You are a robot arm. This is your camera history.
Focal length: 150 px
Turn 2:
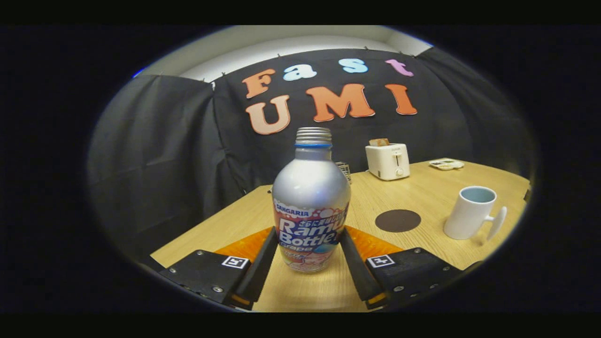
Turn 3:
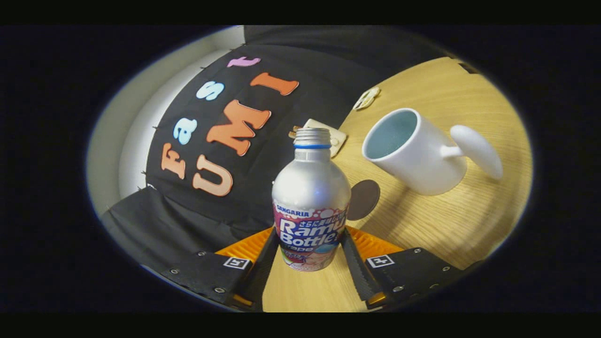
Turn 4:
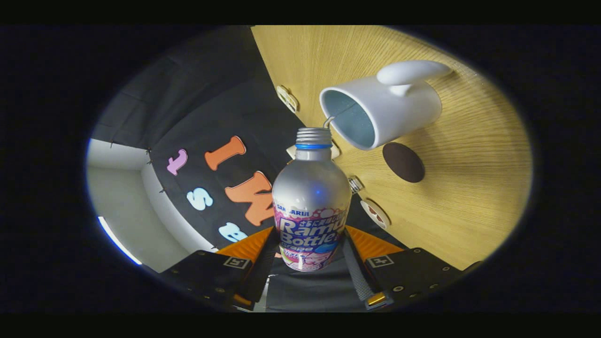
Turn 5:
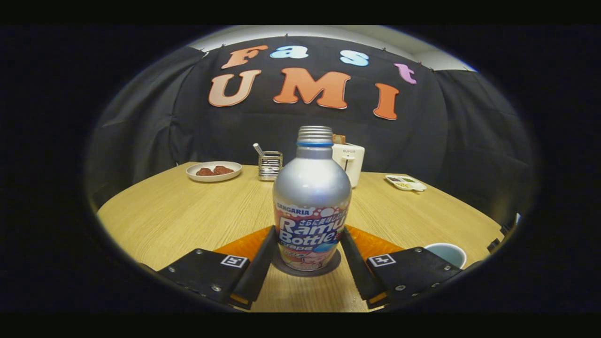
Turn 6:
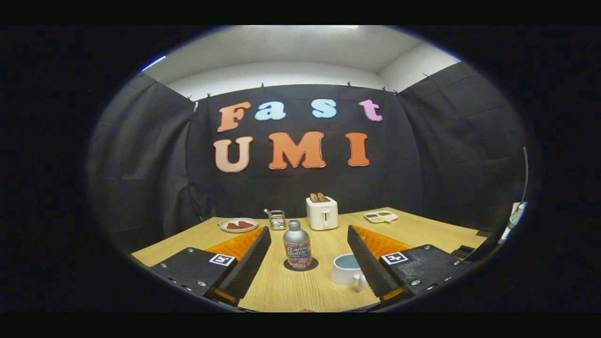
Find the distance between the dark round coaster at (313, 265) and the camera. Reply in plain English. Looks like 38.8 centimetres.
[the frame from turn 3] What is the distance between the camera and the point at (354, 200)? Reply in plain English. Roughly 29.8 centimetres.
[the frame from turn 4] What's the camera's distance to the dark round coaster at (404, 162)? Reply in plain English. About 23.2 centimetres.
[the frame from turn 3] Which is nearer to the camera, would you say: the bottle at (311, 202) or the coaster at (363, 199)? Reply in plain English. It's the bottle.
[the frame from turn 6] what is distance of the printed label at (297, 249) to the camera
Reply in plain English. It's about 35.8 centimetres away.
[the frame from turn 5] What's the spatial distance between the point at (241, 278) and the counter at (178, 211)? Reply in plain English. I get 33.5 centimetres.
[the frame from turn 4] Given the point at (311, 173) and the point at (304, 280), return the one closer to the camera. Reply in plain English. The point at (311, 173) is nearer.
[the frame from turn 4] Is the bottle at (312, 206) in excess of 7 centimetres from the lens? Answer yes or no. Yes.
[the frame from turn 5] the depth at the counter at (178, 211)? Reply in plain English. It's roughly 26.4 centimetres from the lens.
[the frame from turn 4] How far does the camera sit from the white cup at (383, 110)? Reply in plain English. Roughly 8.5 centimetres from the viewpoint.
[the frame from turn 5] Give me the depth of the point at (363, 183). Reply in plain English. Around 56.4 centimetres.
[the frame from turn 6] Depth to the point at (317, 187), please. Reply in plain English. It's about 103.9 centimetres away.
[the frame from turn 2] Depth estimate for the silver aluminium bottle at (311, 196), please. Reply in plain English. The depth is 10.0 centimetres.
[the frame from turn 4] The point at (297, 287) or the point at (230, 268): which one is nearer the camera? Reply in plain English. I'd say the point at (230, 268).
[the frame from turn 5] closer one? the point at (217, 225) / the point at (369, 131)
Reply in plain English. Closer: the point at (217, 225)
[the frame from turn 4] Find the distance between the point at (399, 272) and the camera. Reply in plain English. It's 5.4 centimetres away.
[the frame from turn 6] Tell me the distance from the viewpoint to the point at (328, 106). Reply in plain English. Depth: 106.0 centimetres.
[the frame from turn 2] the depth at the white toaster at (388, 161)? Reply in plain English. I'd say 53.3 centimetres.
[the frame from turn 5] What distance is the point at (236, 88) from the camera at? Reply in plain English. 70.9 centimetres, roughly.
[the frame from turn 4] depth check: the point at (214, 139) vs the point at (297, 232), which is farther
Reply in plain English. The more distant is the point at (214, 139).
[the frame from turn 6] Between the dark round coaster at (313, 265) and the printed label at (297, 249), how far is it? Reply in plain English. It comes to 10.4 centimetres.
